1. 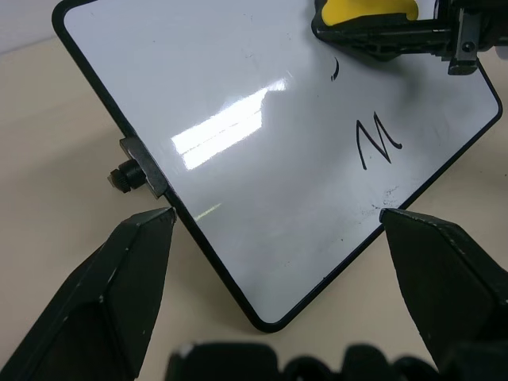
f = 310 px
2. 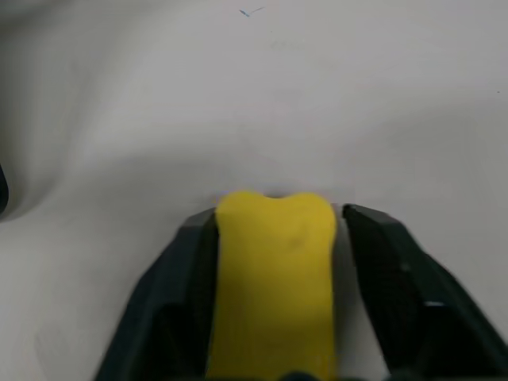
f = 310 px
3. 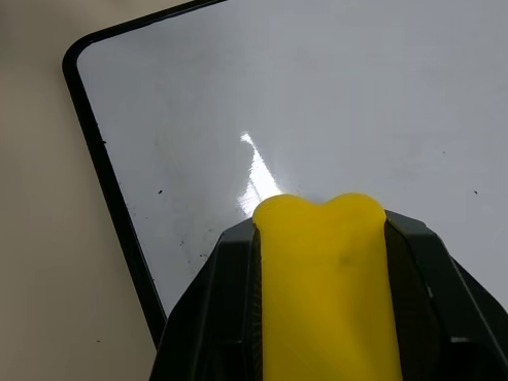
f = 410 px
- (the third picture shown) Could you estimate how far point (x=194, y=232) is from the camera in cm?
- 10.5cm.
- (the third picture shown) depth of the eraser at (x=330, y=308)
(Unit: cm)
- 8.2cm.
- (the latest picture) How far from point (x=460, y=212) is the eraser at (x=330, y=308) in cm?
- 5.2cm.
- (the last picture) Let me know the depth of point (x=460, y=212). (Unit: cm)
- 10.8cm.
